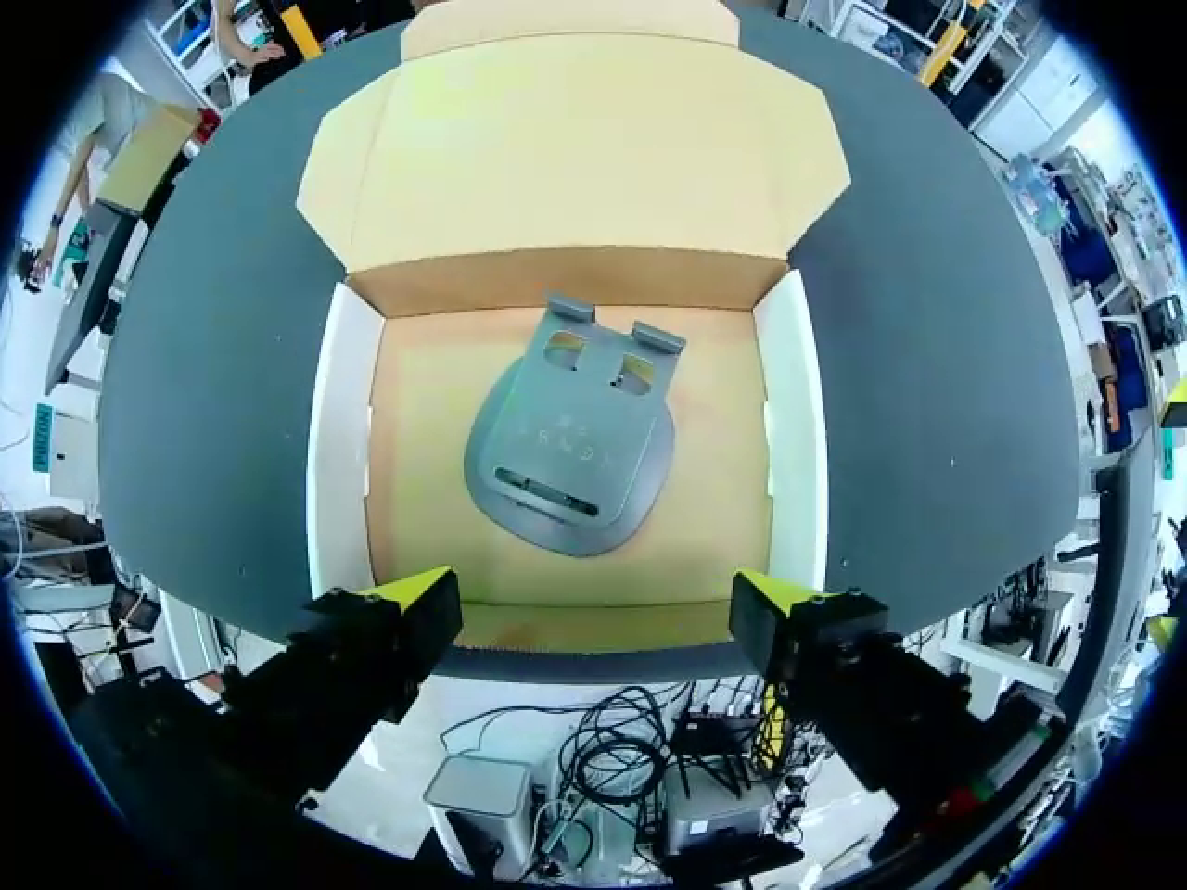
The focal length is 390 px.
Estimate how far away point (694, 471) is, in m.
0.162
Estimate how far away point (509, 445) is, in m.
0.145
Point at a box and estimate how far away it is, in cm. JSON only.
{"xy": [338, 445], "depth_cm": 14.3}
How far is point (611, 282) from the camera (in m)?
0.158
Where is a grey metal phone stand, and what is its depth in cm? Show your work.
Position in the image: (566, 445)
Edge pixels: (537, 545), (613, 328)
Size in the image = √((613 − 537)² + (545 − 328)²) = 230 px
Actual size ≈ 9.3 cm
Distance from the camera = focal length × actual size ÷ size in the image = 390 × 9.3 ÷ 230 = 15.8 cm
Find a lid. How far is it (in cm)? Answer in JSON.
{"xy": [577, 165], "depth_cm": 13.1}
